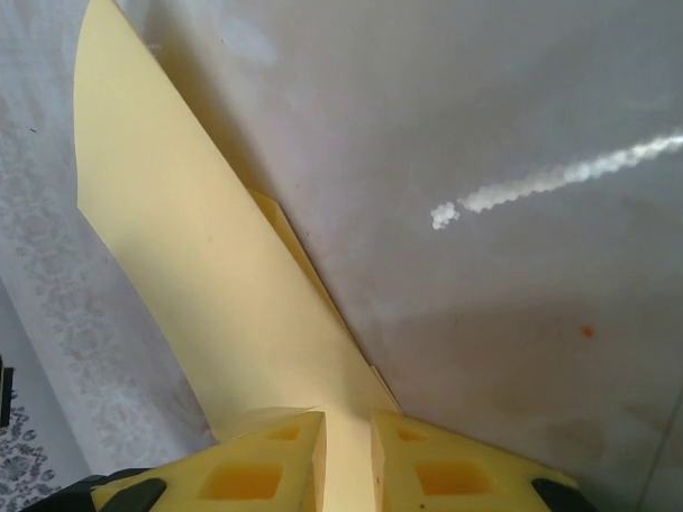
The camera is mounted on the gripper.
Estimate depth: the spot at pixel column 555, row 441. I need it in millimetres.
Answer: 64 mm.
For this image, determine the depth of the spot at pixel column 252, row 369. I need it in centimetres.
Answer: 12.1 cm.
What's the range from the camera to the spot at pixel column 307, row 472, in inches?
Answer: 2.6 in.
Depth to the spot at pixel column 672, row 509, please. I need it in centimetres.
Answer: 5.5 cm.
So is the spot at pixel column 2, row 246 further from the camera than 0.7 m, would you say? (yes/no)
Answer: No.
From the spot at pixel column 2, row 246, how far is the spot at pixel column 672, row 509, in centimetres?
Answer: 52.9 cm.
